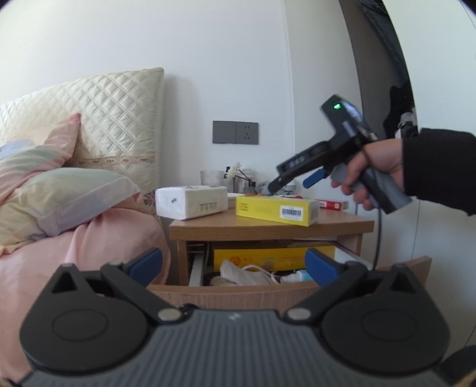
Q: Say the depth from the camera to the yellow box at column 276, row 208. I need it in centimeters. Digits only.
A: 38.8
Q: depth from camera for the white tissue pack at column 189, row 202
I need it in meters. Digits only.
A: 0.389
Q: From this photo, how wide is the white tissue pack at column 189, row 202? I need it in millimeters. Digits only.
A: 59
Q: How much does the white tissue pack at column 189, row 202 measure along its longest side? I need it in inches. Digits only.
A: 6.1
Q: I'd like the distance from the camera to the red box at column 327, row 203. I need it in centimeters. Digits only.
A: 54.1
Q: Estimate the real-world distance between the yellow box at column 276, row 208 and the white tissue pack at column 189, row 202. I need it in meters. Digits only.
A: 0.157
